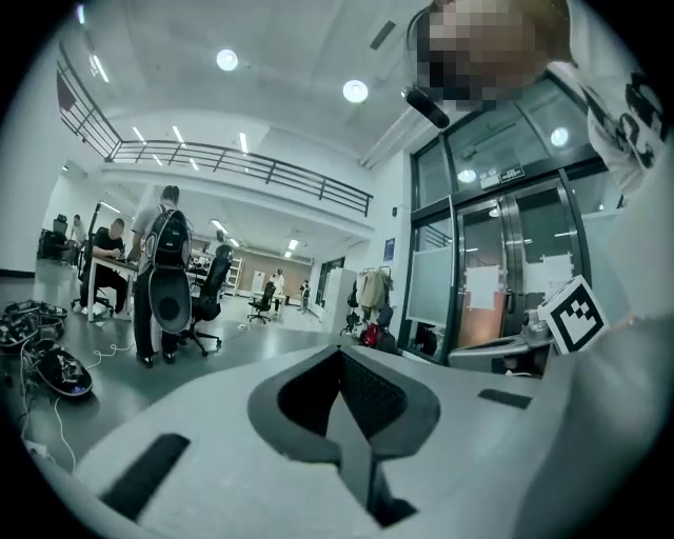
Along the viewing direction, how far away is the surface at (305, 268)?
(1) 3.62 m
(2) 1.86 m
(3) 7.05 m
Answer: (3)
Along the viewing direction, how far away is the surface at (361, 177)?
(1) 4.23 m
(2) 7.87 m
(3) 2.27 m
Answer: (1)
Along the viewing direction, how far away is the surface at (418, 304)?
(1) 1.25 m
(2) 1.79 m
(3) 2.56 m
(4) 3.67 m
Answer: (3)
Along the viewing direction, how far away is the surface at (411, 147)?
(1) 6.15 m
(2) 23.36 m
(3) 11.98 m
(4) 3.15 m
Answer: (4)
Along the viewing direction, how far away is the surface at (451, 156)?
(1) 1.07 m
(2) 2.35 m
Answer: (2)
Along the viewing direction, how far away is the surface at (341, 207)?
(1) 5.04 m
(2) 3.56 m
Answer: (2)
Need depth of the surface at (262, 252) from the camera.
(1) 6.64 m
(2) 22.33 m
(3) 14.90 m
(4) 9.95 m
Answer: (1)
what is distance between the surface at (305, 268) and the surface at (262, 252)
(1) 1.22 m
(2) 3.51 m
(3) 2.07 m
Answer: (3)
